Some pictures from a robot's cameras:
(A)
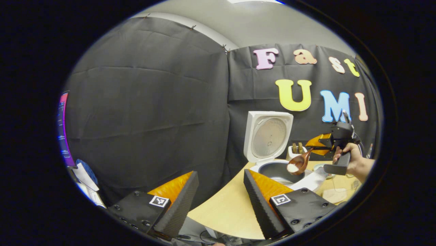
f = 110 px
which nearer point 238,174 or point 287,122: point 287,122
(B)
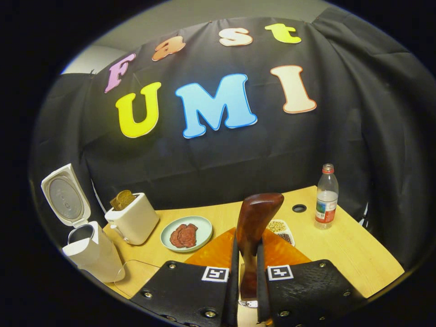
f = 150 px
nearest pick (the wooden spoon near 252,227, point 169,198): the wooden spoon near 252,227
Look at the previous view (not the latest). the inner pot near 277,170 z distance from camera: 44.8 cm
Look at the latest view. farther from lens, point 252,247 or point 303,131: point 303,131
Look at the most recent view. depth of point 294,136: 58.4 cm
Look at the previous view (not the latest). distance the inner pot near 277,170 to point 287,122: 28.3 cm
